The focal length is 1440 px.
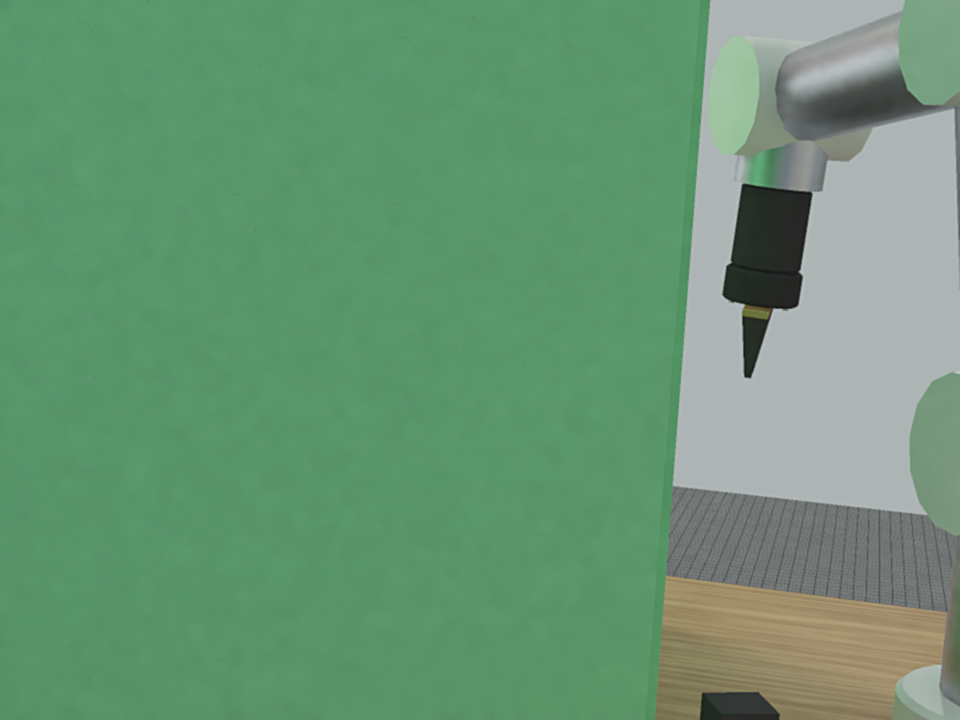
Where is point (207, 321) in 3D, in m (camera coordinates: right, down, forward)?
(-0.148, -0.021, 0.780)

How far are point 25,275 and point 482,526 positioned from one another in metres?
0.284

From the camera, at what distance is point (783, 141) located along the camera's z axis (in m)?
1.147

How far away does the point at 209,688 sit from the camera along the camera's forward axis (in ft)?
2.655

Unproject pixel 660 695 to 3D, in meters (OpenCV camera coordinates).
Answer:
(0.119, 0.222, 0.951)

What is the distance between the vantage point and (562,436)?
2.536ft

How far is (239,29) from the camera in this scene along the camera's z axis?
75.7cm

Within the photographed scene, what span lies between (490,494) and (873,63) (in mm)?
426

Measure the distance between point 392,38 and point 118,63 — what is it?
147 millimetres

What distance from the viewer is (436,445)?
77.9 centimetres

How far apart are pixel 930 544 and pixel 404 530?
14.725 ft

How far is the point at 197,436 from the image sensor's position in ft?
2.590

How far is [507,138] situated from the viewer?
753 millimetres

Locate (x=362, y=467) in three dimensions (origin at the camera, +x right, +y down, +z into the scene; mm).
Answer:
(-64, 59, 784)

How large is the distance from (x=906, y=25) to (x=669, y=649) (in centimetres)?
46.0

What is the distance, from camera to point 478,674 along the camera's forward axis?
2.609ft

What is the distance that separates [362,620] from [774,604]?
1.573ft

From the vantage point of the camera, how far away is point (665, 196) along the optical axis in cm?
75.1
